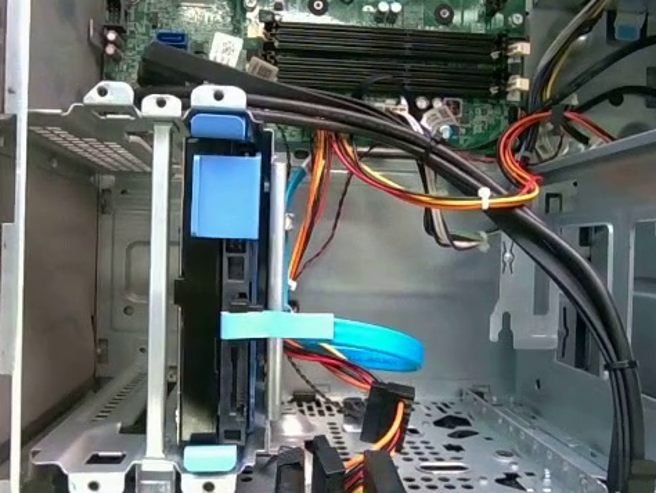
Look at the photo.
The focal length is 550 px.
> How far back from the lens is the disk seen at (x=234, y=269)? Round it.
About 0.18 metres from the camera.
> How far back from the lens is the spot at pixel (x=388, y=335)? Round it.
About 0.17 metres from the camera.
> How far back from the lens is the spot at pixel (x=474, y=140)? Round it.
About 0.33 metres from the camera.
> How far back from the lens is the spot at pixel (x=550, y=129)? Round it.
About 0.33 metres from the camera.
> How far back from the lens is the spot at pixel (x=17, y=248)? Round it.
About 0.16 metres from the camera.
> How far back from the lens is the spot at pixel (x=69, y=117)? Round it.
About 0.17 metres from the camera.
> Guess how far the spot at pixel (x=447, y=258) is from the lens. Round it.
The camera is 0.34 metres from the spot at pixel (x=447, y=258).
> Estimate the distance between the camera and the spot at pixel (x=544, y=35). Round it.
The depth is 0.34 metres.
